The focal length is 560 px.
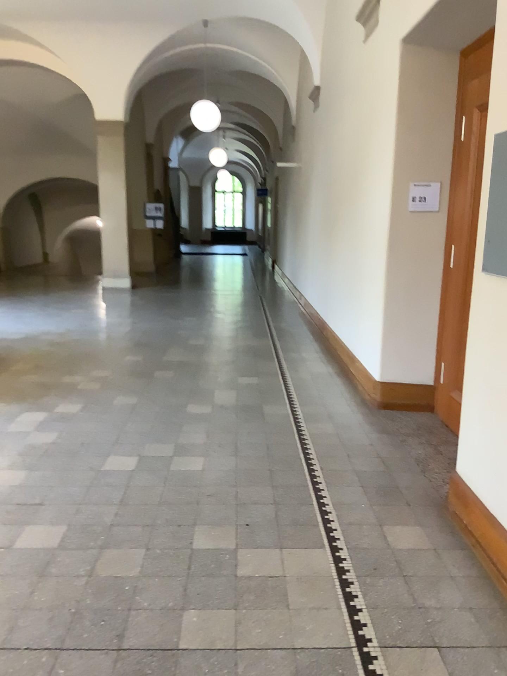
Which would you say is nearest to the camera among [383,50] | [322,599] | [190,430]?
[322,599]

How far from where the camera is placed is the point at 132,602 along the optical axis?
84.1 inches

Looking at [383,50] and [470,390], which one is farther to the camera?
[383,50]

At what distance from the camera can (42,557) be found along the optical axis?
240 centimetres

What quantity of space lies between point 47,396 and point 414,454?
281cm

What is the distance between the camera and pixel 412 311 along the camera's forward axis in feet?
14.2

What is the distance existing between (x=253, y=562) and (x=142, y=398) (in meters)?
2.26

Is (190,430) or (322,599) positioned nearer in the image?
(322,599)

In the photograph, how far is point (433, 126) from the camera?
406 cm

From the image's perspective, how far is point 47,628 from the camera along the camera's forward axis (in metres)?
2.00

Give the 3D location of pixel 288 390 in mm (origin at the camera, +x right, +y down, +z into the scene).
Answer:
(294, 500, 4652)

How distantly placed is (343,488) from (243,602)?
42.6 inches

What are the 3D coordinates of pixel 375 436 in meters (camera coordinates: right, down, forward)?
(0.84, 0.72, 3.82)

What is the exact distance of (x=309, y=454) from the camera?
350 cm

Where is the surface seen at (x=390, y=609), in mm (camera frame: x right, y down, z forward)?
(522, 1053, 2115)

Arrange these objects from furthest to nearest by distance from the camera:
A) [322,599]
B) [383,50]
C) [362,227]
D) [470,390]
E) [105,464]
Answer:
1. [362,227]
2. [383,50]
3. [105,464]
4. [470,390]
5. [322,599]

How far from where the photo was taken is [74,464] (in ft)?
10.8

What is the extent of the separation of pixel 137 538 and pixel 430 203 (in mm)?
3081

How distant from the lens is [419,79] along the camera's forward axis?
4004 millimetres

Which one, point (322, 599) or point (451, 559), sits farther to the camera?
point (451, 559)

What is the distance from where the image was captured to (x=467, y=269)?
3.75m

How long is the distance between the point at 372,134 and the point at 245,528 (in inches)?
129

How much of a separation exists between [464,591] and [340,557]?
0.51 meters
